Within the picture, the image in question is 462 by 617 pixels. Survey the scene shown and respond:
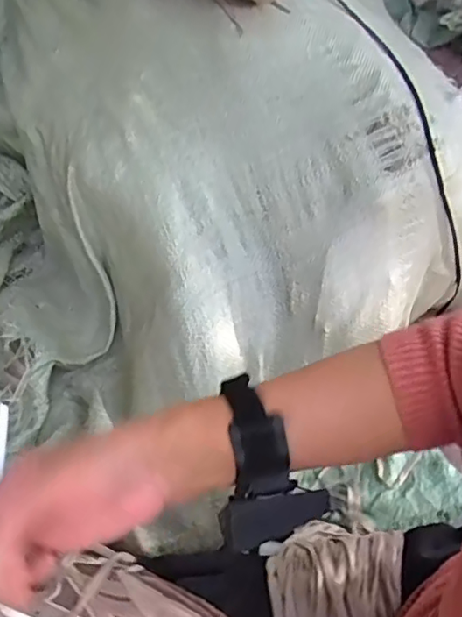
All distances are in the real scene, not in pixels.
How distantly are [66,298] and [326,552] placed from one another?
470mm

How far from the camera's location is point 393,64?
2.352ft

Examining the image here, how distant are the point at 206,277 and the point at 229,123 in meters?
0.183

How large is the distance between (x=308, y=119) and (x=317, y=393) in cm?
40.8

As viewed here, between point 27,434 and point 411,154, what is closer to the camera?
point 27,434

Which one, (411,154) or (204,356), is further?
(411,154)

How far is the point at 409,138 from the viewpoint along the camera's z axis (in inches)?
26.25

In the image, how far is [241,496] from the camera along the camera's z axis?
0.364 metres

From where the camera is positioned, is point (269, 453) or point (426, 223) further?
point (426, 223)

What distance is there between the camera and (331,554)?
46.2 cm

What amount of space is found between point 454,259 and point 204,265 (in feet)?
1.095

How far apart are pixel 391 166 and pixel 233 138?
0.600 ft

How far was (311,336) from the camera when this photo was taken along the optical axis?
643 mm

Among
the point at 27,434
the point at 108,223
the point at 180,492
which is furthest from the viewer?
the point at 108,223

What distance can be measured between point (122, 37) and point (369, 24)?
320 mm

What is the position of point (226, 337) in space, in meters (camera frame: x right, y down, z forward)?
(-0.006, 0.032, 0.620)

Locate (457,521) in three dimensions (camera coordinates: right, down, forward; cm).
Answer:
(31.7, 29.8, 80.2)

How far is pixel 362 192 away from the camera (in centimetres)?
64.5

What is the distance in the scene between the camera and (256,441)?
0.353 m

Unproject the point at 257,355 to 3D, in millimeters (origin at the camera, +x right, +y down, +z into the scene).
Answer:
(30, 53, 639)

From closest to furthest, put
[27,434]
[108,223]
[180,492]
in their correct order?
[180,492] → [27,434] → [108,223]

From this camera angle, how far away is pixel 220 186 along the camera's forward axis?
64.9 centimetres

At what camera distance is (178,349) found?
1.953ft
